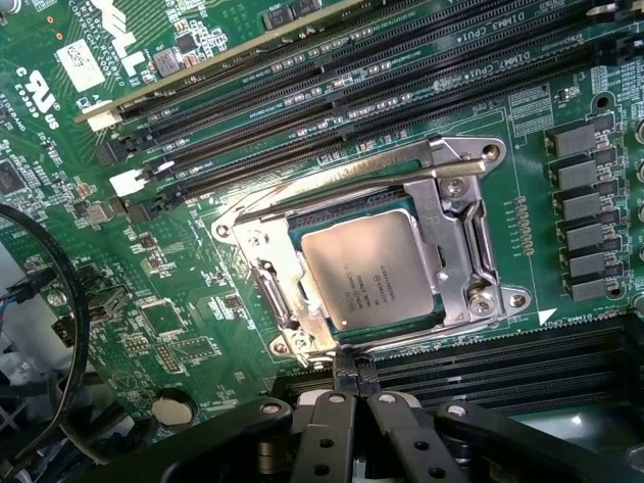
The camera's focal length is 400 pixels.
How far does the point at (x=232, y=36) lie from the point of view of this shot?
Answer: roughly 0.119 metres
How far does the point at (x=615, y=320) lie from the point of view of this shot?
Answer: roughly 0.141 metres
How far does the point at (x=179, y=176) lie from the point of view of this shot?
Answer: roughly 0.137 metres
